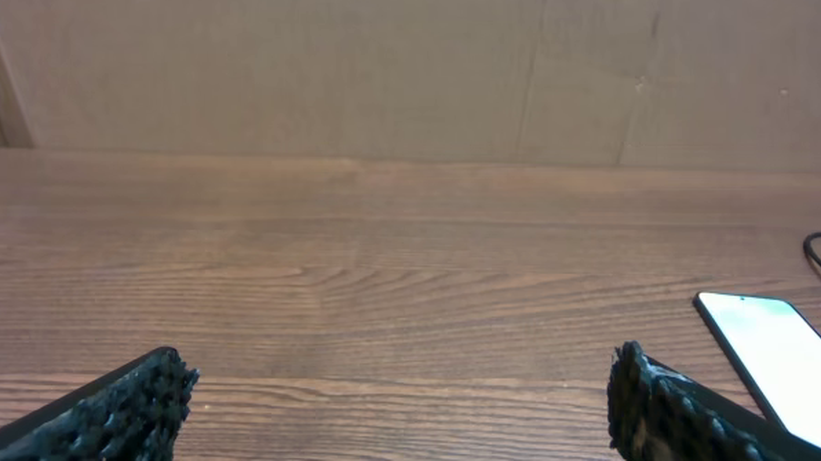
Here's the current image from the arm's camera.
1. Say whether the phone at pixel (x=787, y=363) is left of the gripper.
No.
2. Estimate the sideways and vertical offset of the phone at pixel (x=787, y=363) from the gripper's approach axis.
0.271 metres to the right, 0.162 metres down.
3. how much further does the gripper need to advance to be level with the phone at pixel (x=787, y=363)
0.165 metres.
